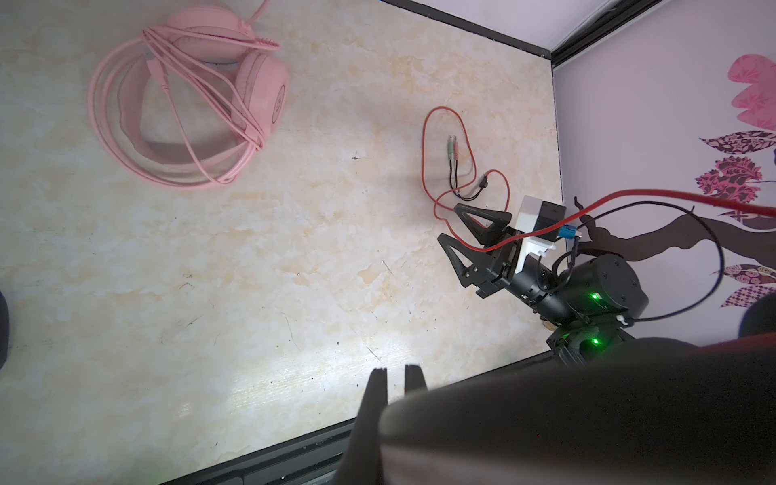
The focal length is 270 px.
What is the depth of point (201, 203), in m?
0.378
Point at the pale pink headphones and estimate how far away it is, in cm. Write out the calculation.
Pixel: (206, 46)
Edge pixels: (92, 124), (287, 76)
Size in pixels = sqrt((287 - 92)^2 + (124 - 76)^2) = 201 px
Real size: about 24.1 cm
Depth = focal length * real size / size in pixels = 270 * 24.1 / 201 = 32.4 cm
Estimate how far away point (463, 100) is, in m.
0.594
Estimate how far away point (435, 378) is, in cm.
52.2
